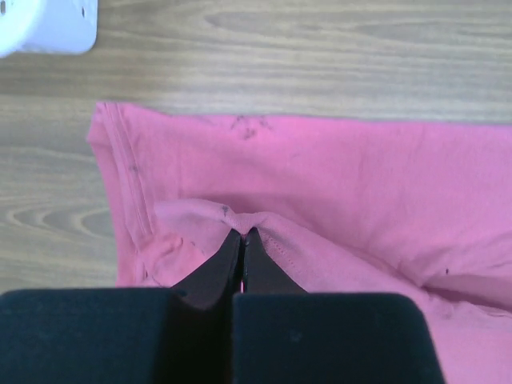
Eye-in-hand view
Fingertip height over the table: 10.2 cm.
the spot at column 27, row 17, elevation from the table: 10.3 cm.
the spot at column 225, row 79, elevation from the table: 0.0 cm.
